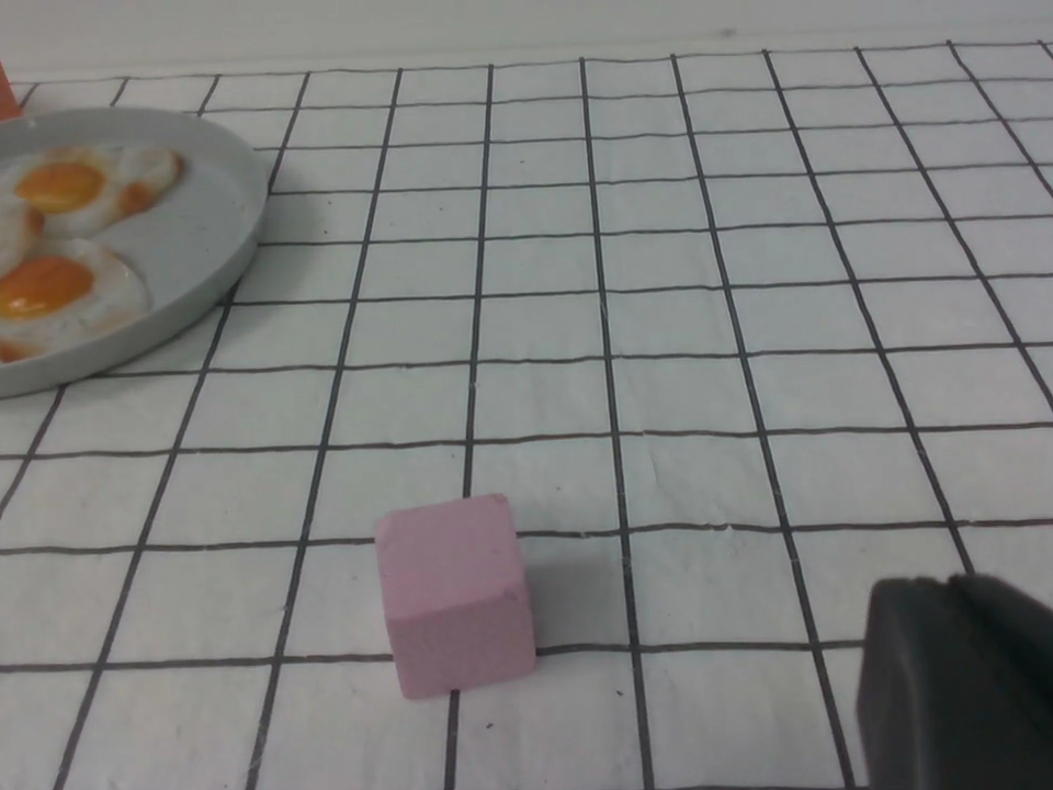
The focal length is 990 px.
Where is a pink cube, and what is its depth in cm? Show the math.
Position in the image: (460, 627)
Endpoints: (437, 504), (472, 686)
Span in the image = √((472 − 437)² + (686 − 504)²) = 185 px
True span ≈ 4.8 cm
Depth = focal length × true span ÷ span in the image = 990 × 4.8 ÷ 185 = 25.7 cm
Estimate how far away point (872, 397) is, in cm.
33.6
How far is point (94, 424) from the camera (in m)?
0.34
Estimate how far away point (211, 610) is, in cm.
28.2
